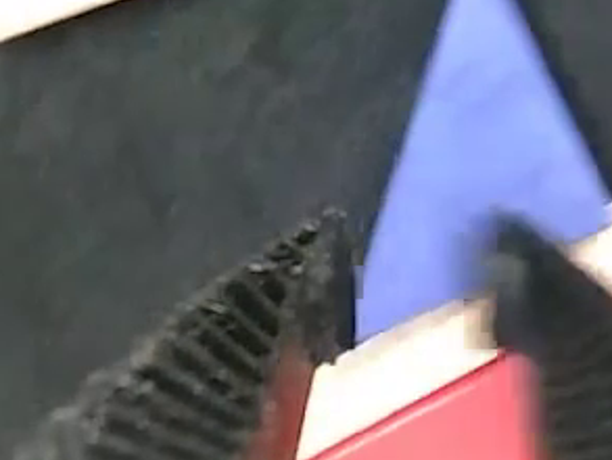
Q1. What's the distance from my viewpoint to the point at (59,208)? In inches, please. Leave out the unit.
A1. 6

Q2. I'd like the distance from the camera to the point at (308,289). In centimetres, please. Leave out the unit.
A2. 12

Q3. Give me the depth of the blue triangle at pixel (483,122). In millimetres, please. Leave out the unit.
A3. 144

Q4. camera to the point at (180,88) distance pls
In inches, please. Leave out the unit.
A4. 6

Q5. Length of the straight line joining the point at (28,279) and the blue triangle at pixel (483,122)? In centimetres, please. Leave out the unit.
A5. 8

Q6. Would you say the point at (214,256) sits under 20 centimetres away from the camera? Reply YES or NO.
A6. YES.

